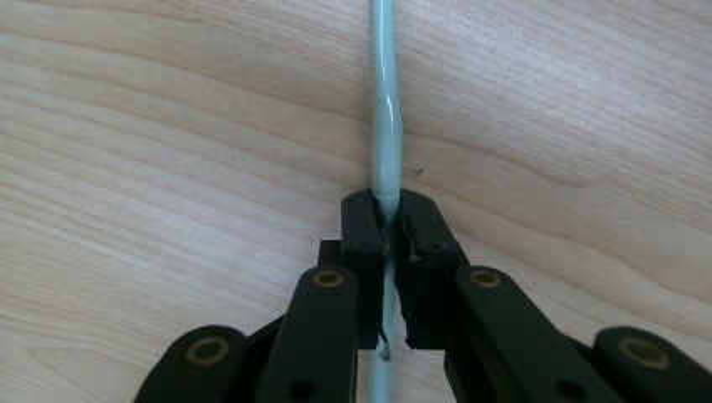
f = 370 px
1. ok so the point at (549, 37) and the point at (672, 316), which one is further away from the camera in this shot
the point at (672, 316)
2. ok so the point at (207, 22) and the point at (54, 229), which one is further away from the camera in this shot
the point at (54, 229)
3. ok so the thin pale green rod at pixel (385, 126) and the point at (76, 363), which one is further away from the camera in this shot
the point at (76, 363)
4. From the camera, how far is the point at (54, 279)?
12.0 cm
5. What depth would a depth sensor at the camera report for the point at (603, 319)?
11.4 cm
